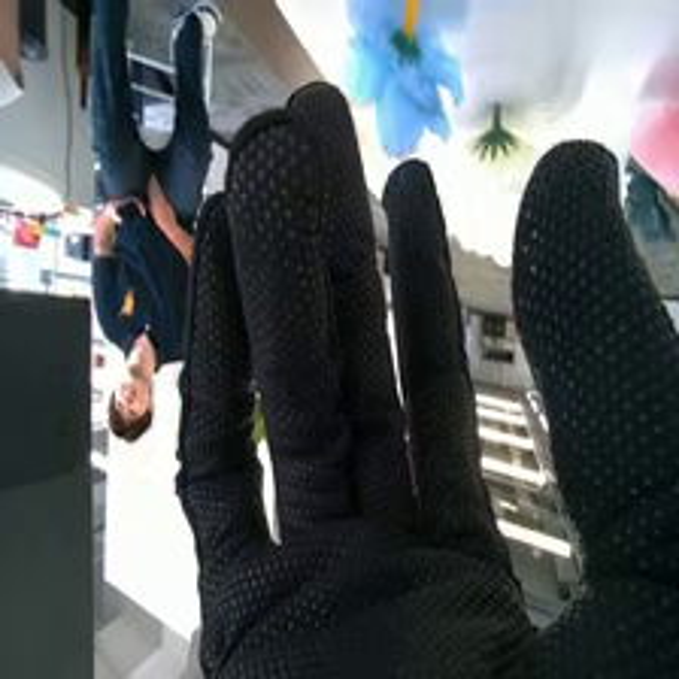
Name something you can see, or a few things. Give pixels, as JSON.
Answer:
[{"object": "blue flower", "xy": [401, 110]}]

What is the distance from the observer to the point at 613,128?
0.168 m
